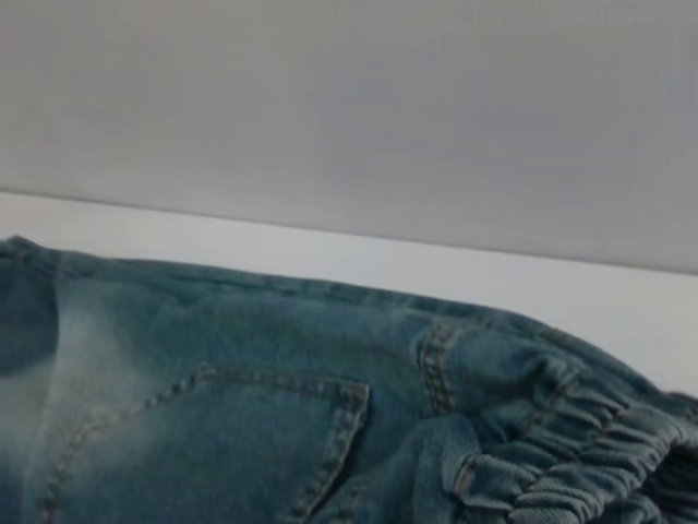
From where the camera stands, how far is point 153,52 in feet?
1.391

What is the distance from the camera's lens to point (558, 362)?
0.312 metres

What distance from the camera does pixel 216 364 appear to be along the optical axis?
14.93 inches

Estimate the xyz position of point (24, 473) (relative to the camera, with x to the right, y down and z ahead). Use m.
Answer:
(-0.178, 0.112, 0.357)

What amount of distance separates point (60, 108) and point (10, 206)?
16.9 centimetres

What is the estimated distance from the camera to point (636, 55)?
0.294 m

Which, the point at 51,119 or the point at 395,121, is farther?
the point at 51,119

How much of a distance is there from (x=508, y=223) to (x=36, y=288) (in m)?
0.336

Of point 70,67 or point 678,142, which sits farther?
point 70,67

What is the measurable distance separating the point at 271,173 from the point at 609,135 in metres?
0.220

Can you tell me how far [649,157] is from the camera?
0.325 meters

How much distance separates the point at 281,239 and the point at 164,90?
0.127 metres

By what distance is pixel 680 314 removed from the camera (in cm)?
34.4

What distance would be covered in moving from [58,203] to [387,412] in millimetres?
425

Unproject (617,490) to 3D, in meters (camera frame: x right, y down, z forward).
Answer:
(0.102, 0.089, 0.260)

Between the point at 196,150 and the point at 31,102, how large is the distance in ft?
0.525

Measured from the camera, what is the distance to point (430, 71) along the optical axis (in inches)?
13.48

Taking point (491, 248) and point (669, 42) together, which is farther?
point (491, 248)

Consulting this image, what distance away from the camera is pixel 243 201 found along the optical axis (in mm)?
485

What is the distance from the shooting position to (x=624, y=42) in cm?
29.3

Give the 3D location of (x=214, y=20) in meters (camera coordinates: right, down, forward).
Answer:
(-0.081, -0.140, 0.382)
